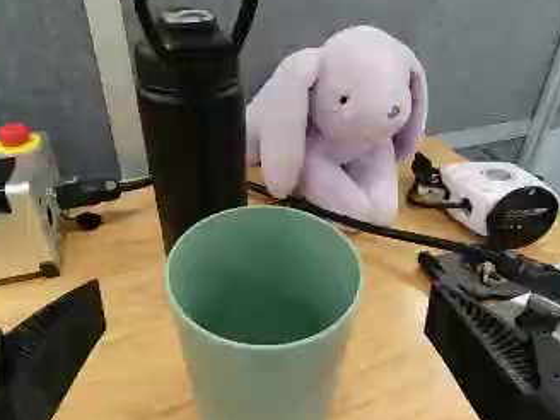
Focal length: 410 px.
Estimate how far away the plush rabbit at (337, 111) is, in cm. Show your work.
Physical size ≈ 19.3 cm
Edges: (313, 202), (361, 26)
Size in pixels = √((361 - 313)² + (202 - 26)²) = 182 px
Distance = focal length × physical size / size in pixels = 410 × 19.3 / 182 = 43.5 cm
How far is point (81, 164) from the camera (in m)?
0.58
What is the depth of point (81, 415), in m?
0.29
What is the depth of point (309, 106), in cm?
42.5
